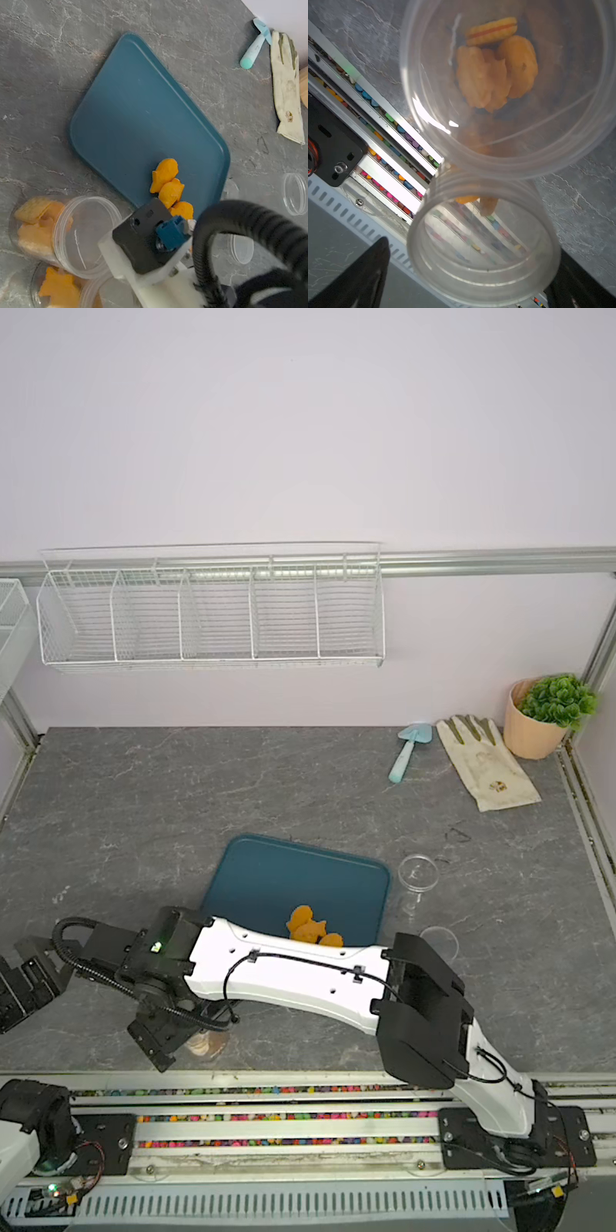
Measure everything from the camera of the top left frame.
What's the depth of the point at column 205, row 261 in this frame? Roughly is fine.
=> 13 cm
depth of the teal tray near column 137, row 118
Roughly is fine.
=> 47 cm
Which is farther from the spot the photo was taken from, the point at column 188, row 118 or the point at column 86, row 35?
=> the point at column 188, row 118
